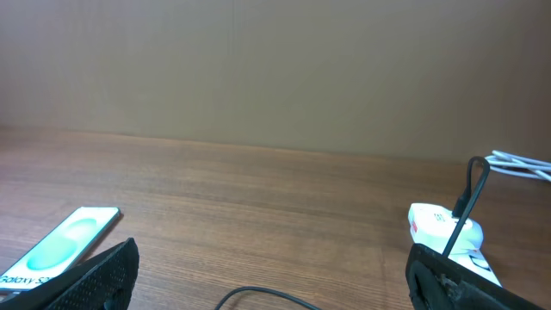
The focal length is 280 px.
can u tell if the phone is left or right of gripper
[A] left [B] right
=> [A] left
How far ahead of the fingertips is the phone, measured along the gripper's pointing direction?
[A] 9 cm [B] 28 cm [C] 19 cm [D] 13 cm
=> [C] 19 cm
